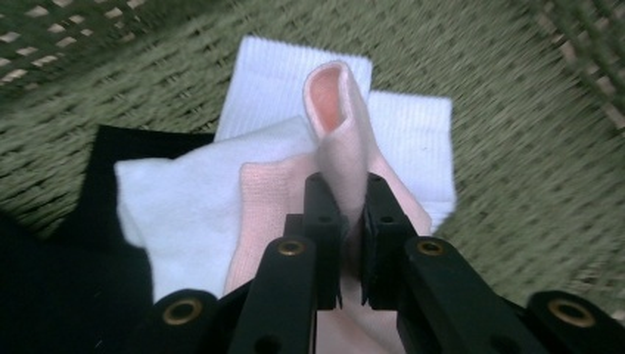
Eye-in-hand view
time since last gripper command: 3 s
[request] How far away does the black cloth near [52, 272] sit from the point where this was shot, in meters?
[reply] Approximately 0.120 m.
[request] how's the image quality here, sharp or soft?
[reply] It's a bit soft and grainy, with fairly dim lighting.
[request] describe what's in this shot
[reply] A black two-fingered gripper is pinching a pink piece of fabric, with white ribbed fabric pieces and black fabric behind it on a green woven surface.
[request] Which object lies further away from the lens, point [127, 310] or point [298, 77]?
[reply] point [298, 77]
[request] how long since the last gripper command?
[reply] It's been 3 s since the last gripper command.
